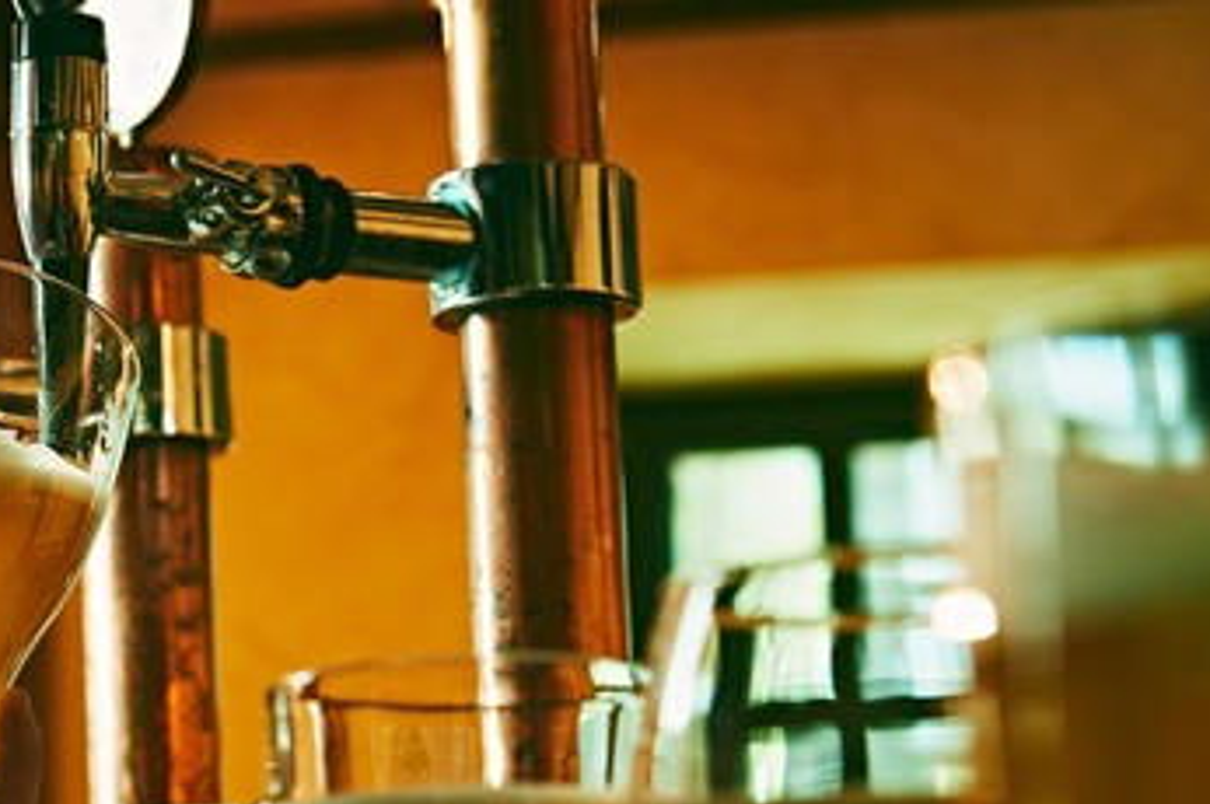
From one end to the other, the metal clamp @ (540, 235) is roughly 5.7 cm.
